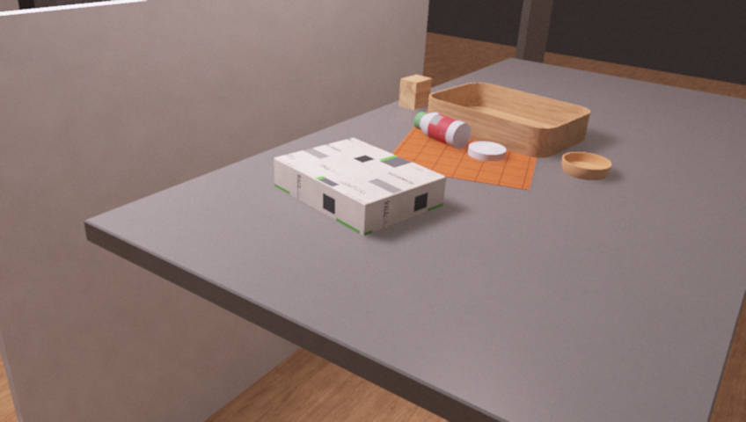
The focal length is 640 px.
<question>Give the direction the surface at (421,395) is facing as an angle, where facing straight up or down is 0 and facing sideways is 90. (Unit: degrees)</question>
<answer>90°</answer>
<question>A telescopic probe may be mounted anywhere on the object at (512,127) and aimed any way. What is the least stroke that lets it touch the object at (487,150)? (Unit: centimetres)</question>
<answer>1.7 cm</answer>
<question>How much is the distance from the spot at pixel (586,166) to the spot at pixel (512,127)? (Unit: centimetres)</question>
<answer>13.0 cm</answer>
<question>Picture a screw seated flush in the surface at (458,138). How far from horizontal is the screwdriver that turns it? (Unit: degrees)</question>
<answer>0°</answer>
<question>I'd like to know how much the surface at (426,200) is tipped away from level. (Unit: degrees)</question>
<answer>90°</answer>
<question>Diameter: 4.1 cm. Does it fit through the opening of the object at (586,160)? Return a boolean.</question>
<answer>true</answer>
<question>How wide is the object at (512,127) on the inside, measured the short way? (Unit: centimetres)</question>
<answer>16.9 cm</answer>
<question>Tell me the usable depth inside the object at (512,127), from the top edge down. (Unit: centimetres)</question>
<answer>4.7 cm</answer>
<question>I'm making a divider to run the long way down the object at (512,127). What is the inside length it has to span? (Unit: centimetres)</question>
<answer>24.1 cm</answer>
